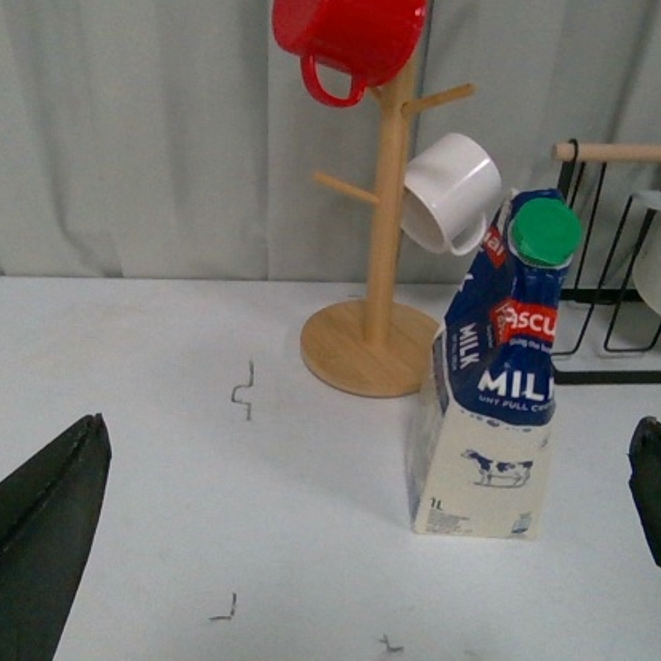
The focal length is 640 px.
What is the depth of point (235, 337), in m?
0.563
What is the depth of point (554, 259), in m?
0.284
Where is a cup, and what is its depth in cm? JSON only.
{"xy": [348, 10], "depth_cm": 35.7}
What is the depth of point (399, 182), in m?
0.456
